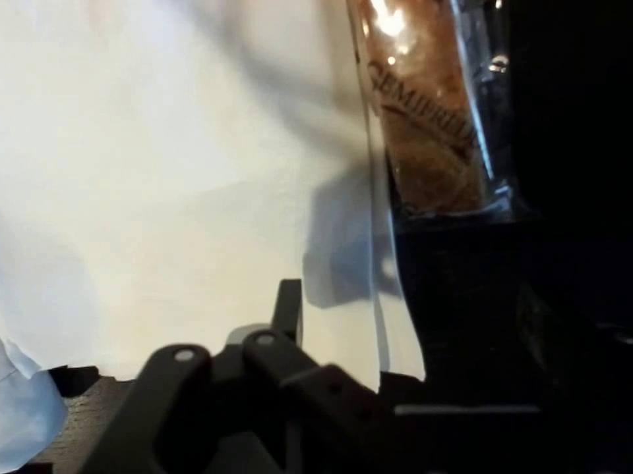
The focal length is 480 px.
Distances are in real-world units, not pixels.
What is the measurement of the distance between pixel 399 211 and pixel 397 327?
0.05 m

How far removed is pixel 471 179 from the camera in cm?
13.9

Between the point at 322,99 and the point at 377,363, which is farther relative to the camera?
the point at 377,363

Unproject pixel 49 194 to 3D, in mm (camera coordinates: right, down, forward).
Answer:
(-101, -16, 185)

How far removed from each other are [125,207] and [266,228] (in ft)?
0.18

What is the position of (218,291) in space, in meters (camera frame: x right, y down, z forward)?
(-0.039, 0.022, 0.191)

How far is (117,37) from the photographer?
0.495 feet

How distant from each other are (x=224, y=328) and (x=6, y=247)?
94 millimetres

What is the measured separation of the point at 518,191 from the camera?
14.9 centimetres

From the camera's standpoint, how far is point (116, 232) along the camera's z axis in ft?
0.62

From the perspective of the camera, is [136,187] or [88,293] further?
[88,293]

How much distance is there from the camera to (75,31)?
15.3cm

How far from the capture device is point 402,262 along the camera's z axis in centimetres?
17.2

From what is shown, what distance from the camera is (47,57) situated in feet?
0.52

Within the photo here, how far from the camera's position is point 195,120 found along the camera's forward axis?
0.16m

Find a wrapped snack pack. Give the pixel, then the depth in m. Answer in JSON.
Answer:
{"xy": [426, 112], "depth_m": 0.132}

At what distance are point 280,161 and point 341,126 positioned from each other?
0.02 metres

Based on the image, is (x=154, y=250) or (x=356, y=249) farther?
(x=154, y=250)
